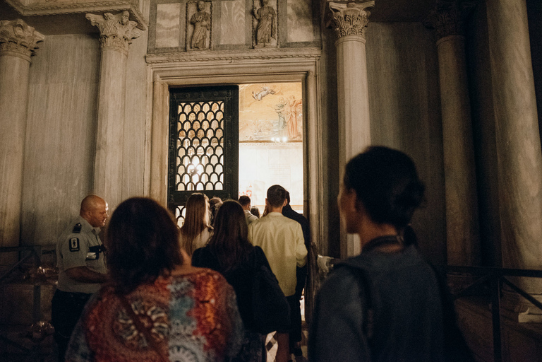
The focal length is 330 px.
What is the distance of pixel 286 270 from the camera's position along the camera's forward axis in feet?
10.9

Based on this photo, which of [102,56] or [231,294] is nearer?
[231,294]

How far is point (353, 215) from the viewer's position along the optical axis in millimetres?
1060

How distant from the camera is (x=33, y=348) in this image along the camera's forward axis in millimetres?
3787

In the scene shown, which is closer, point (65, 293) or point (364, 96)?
point (65, 293)

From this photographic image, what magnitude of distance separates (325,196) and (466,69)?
279cm

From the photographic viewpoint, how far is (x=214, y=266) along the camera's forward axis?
230cm

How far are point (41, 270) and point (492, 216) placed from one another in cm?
663

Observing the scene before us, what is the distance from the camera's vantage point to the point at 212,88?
6227 mm

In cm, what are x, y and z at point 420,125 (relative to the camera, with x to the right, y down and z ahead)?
(238, -88, 532)

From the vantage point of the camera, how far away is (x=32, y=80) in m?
6.01

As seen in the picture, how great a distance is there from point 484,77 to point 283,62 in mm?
2980

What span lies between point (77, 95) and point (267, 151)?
8729 mm

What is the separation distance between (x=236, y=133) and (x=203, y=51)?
4.91 ft

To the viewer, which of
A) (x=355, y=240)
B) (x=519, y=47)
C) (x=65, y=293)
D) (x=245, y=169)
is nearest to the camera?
(x=65, y=293)

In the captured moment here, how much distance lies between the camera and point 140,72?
5777 millimetres

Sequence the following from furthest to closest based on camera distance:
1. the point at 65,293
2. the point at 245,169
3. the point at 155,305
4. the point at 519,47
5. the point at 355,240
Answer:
the point at 245,169 → the point at 355,240 → the point at 519,47 → the point at 65,293 → the point at 155,305

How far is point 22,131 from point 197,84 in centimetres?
306

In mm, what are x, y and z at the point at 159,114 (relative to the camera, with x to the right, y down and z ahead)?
(-1933, -1140, 5770)

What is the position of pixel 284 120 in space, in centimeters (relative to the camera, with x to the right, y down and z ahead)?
(57, -249, 1377)

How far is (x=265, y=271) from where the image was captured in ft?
7.36

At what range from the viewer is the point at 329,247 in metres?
5.23
